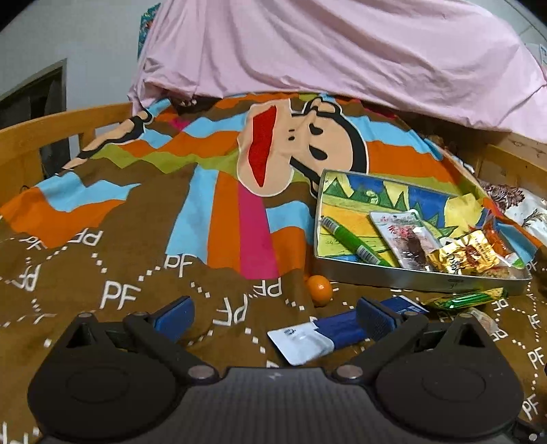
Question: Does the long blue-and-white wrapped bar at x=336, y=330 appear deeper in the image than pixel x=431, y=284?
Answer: No

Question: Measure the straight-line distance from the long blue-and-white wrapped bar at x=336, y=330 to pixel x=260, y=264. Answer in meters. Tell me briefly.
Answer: The 3D distance between the long blue-and-white wrapped bar at x=336, y=330 and pixel x=260, y=264 comes to 0.115 meters.

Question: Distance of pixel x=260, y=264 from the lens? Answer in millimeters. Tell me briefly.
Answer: The estimated depth of pixel x=260, y=264 from the camera is 276 millimeters.

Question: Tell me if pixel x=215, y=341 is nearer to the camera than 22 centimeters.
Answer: Yes

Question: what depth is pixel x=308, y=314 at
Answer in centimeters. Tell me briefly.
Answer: From the lens, pixel x=308, y=314 is about 21.7 centimeters away.

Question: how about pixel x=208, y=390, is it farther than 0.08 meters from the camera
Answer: No

